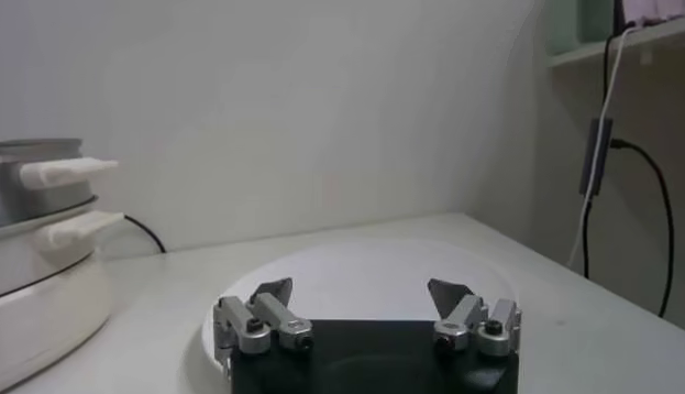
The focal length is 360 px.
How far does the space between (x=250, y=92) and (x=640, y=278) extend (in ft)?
3.198

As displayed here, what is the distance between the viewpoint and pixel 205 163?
0.642 meters

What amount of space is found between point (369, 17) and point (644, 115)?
60.6 cm

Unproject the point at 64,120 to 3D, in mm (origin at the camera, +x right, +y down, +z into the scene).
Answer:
(-462, -127, 597)

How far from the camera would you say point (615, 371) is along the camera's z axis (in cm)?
26.5

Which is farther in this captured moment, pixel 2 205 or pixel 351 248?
pixel 351 248

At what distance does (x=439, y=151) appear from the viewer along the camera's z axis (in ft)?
2.314

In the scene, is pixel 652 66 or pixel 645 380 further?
pixel 652 66

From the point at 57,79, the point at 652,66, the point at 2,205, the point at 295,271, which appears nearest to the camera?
the point at 2,205

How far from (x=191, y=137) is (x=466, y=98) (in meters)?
0.515

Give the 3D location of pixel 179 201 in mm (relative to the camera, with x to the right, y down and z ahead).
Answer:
(-293, 9, 648)

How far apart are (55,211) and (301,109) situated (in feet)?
1.327

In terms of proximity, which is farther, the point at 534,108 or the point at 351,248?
the point at 534,108

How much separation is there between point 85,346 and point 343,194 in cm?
44.7

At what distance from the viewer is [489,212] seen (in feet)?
2.455

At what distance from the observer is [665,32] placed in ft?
1.588

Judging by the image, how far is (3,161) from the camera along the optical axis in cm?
31.2

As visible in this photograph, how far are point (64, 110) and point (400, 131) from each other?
0.578 metres

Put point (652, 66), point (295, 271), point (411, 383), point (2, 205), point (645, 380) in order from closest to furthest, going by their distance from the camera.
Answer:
point (411, 383) → point (645, 380) → point (2, 205) → point (295, 271) → point (652, 66)

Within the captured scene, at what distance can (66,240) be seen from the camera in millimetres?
332

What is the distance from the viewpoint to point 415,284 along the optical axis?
17.20 inches

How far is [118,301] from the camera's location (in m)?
0.483

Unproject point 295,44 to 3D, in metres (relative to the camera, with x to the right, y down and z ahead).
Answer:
(-0.082, -0.264, 0.626)
